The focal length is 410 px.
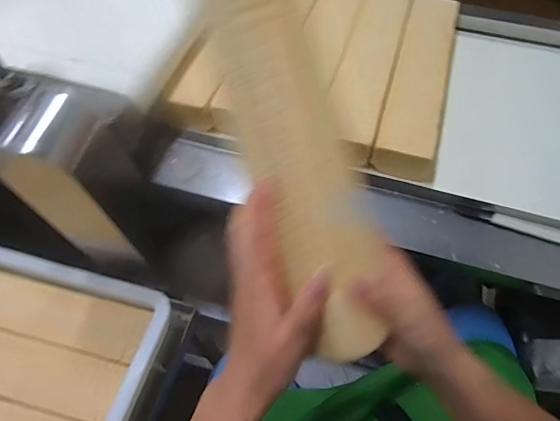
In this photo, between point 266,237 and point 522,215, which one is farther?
point 522,215

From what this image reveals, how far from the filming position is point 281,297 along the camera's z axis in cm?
28.3

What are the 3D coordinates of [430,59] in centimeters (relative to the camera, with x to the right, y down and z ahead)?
(22.5, -22.6, 58.9)

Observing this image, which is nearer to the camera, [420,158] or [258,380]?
[258,380]

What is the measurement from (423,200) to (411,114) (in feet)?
0.38

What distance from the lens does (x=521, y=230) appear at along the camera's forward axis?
0.49 metres

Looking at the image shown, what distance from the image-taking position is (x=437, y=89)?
559 mm

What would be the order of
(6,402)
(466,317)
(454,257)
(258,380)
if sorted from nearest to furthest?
(258,380) < (454,257) < (6,402) < (466,317)

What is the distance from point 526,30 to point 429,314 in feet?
2.19

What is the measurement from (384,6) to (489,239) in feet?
1.40

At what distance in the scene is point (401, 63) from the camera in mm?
594

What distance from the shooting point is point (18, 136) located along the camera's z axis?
0.42 metres

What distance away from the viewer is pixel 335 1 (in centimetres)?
67.6

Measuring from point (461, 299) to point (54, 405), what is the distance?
61.0cm

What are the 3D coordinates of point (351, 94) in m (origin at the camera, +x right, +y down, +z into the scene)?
(0.102, -0.166, 0.570)

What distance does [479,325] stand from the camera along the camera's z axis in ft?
2.11

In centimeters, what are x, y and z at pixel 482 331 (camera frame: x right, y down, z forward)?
(33.2, 19.8, 64.3)

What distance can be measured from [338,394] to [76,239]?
427 millimetres

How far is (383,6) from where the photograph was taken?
67.0 centimetres

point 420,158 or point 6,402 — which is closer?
point 420,158

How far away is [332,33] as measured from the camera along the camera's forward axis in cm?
63.7

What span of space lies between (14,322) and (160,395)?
0.771 ft

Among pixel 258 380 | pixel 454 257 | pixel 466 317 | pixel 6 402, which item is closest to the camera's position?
pixel 258 380
